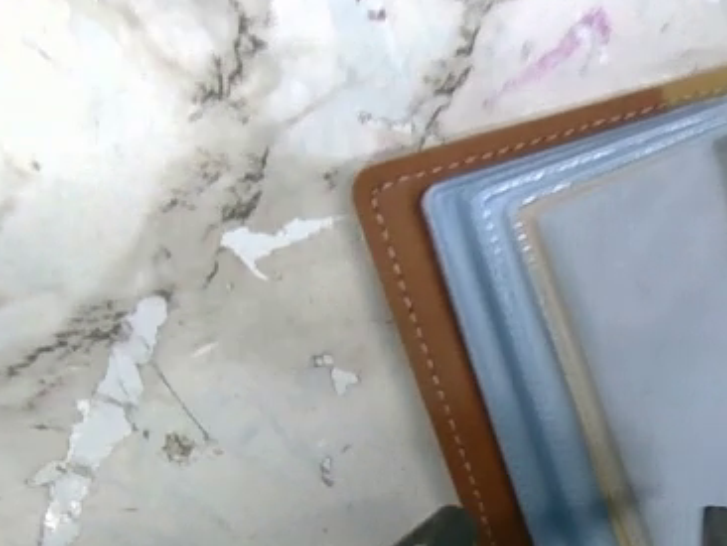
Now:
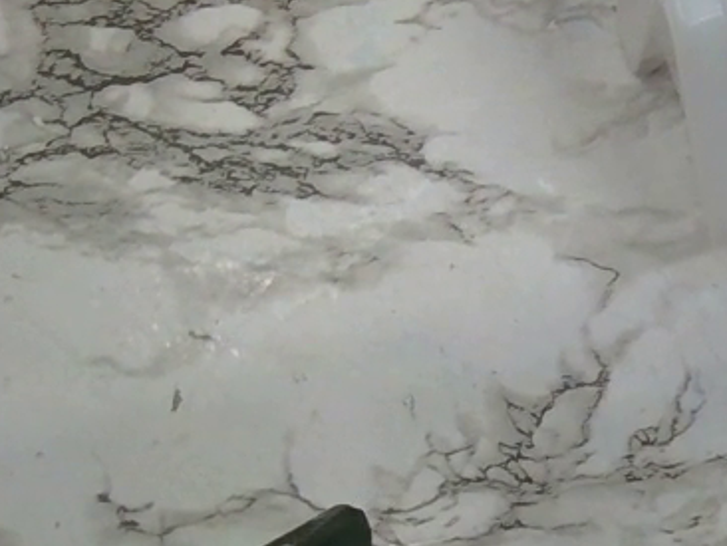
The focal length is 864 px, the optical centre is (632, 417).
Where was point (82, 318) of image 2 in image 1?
out of view
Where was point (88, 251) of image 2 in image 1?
out of view
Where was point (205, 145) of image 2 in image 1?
out of view
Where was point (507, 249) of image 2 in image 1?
out of view
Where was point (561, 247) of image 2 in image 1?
out of view
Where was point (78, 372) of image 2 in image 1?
out of view
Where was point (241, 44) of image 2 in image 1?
out of view
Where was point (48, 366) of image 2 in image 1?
out of view
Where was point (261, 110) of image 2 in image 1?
out of view
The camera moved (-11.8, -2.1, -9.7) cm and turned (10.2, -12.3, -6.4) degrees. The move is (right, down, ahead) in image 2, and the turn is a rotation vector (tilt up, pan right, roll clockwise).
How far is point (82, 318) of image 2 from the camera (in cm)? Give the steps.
Same point in image 1: out of view, so can't triangulate
Depth ≈ 23.3 cm
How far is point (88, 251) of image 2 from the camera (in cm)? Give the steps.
Same point in image 1: out of view, so can't triangulate
Depth ≈ 23.0 cm
